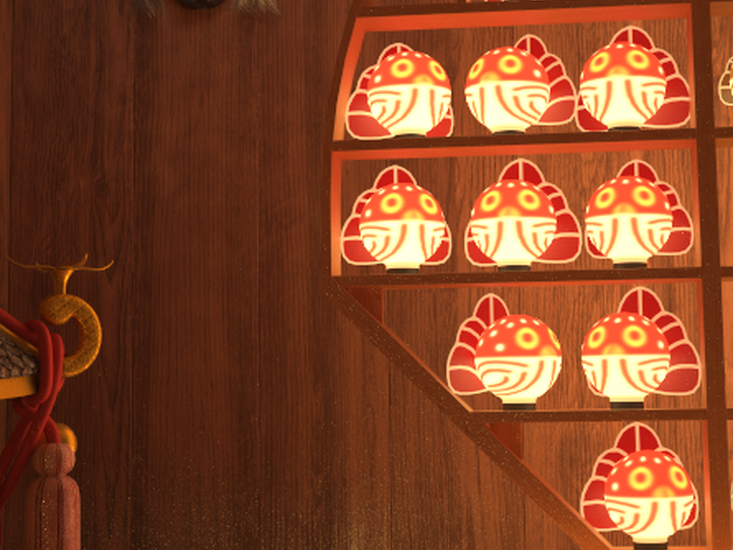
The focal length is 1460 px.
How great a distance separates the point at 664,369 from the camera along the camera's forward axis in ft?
7.51

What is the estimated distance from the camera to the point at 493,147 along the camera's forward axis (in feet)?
7.67

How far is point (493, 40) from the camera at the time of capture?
2.97m

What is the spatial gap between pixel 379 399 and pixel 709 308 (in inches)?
34.7

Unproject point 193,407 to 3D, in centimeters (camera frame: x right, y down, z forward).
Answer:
(-35, 27, 300)

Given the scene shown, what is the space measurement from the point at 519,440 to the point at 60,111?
52.2 inches

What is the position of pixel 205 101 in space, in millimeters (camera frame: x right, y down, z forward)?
(-338, -365, 3048)

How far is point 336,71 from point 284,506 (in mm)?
1000

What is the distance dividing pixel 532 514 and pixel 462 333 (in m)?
0.66

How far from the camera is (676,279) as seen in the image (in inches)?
89.6

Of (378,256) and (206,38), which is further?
(206,38)

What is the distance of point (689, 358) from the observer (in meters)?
2.34

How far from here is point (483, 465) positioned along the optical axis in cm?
291

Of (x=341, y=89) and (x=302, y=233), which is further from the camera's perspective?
(x=302, y=233)

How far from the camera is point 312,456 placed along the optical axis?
9.71 feet

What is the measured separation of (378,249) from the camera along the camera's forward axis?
235 centimetres

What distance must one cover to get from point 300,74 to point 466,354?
894 mm

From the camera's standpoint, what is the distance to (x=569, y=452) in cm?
289

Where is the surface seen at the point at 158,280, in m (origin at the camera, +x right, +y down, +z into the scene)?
(-0.43, 0.01, 3.03)

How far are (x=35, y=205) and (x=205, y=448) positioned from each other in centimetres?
63
